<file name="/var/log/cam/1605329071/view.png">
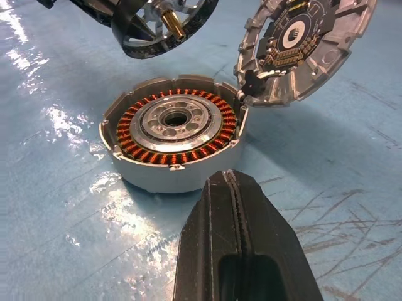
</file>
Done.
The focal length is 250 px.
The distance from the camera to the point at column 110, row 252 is 134 millimetres.
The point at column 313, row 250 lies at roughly 129 millimetres from the camera.
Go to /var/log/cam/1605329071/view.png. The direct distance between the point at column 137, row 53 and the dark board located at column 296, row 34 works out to 119 millimetres.
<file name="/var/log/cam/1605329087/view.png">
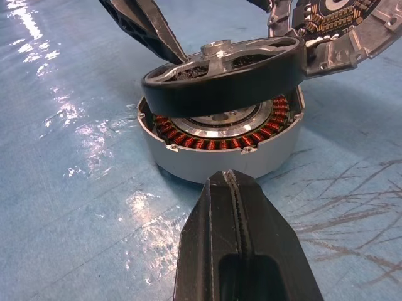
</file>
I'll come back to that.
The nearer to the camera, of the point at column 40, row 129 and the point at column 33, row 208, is the point at column 33, row 208.
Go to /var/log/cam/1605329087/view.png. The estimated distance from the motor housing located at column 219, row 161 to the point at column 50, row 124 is 160 millimetres.
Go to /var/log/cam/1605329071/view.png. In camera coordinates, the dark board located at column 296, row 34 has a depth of 150 millimetres.
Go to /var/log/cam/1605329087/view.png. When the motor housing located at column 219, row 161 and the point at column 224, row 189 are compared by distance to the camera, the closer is the point at column 224, row 189.
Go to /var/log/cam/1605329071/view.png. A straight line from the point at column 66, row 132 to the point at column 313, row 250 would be 199 millimetres long.
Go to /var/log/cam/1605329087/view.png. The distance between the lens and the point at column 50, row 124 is 201 millimetres.
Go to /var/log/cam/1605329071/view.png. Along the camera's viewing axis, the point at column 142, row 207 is 153 millimetres out.
